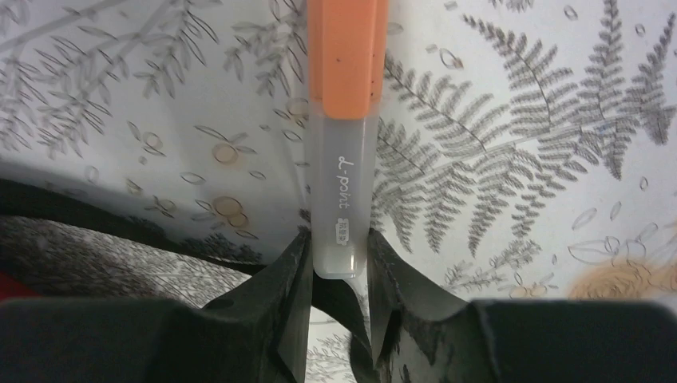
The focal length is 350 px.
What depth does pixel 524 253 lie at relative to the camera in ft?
0.536

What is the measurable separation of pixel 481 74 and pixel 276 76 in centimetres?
7.1

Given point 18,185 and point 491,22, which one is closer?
point 491,22

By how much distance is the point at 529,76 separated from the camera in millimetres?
120

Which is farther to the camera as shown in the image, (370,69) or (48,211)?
(48,211)

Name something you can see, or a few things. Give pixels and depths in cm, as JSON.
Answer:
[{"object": "marker", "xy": [345, 159], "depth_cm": 12.4}]

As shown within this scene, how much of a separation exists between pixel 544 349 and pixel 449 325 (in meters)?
0.012

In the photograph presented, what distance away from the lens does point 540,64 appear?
0.388 feet

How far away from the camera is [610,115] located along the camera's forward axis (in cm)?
12.9

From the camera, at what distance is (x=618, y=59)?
0.118m

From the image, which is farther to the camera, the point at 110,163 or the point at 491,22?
the point at 110,163

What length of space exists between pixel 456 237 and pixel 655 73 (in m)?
0.093

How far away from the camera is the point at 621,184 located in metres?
0.145

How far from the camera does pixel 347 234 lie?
14.1 centimetres

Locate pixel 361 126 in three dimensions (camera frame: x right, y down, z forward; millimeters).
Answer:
(7, -24, 118)

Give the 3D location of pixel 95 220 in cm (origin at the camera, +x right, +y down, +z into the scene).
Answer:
(-10.0, 1.0, 13.9)

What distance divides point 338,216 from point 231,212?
4.6 centimetres

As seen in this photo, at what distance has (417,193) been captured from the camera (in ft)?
0.471
